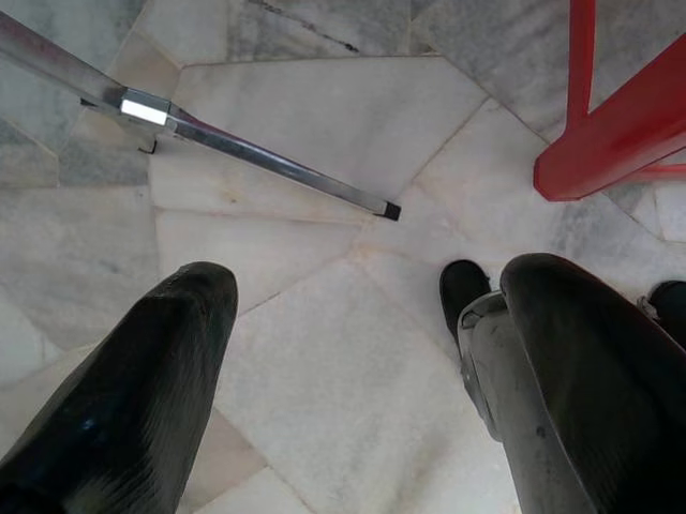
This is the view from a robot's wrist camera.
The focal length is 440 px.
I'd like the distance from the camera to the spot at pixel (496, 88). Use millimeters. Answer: roughly 618 millimetres
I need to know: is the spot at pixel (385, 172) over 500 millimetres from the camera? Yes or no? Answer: yes
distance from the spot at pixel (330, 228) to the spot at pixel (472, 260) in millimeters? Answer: roughly 212 millimetres
